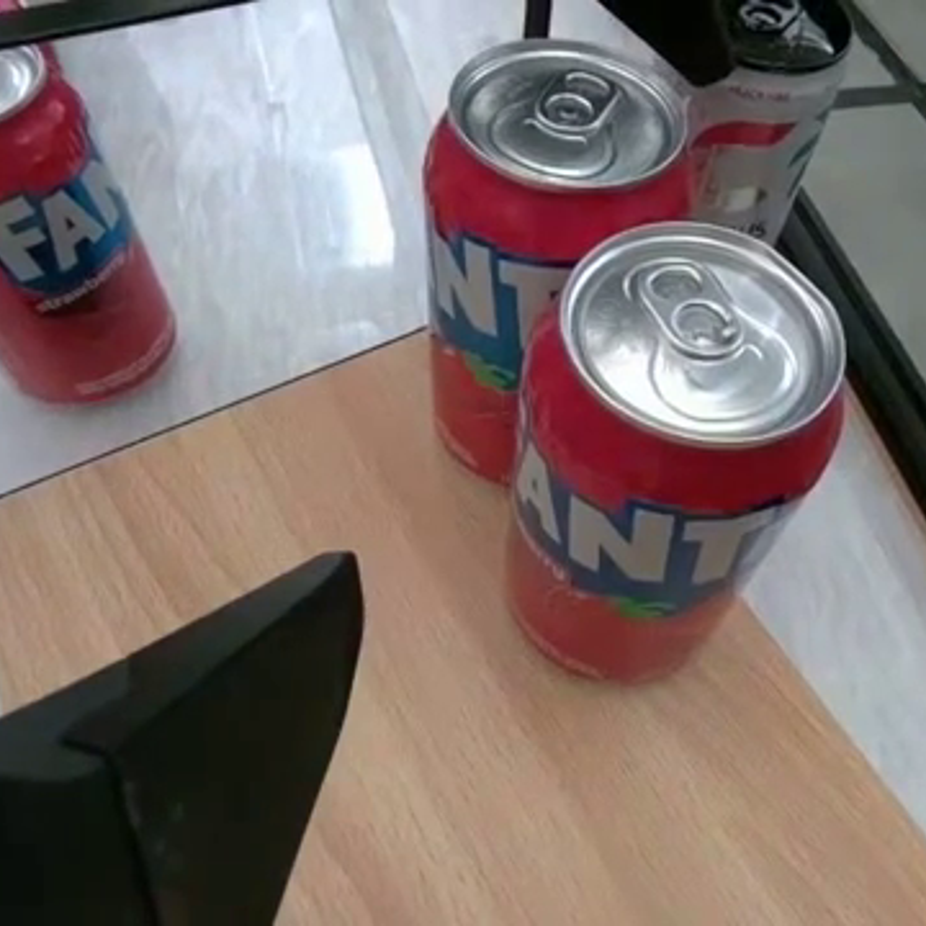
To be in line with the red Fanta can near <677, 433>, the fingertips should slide 0.3 in right.
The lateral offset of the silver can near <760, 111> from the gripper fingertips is 1.7 in right.
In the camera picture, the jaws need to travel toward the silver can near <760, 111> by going up.
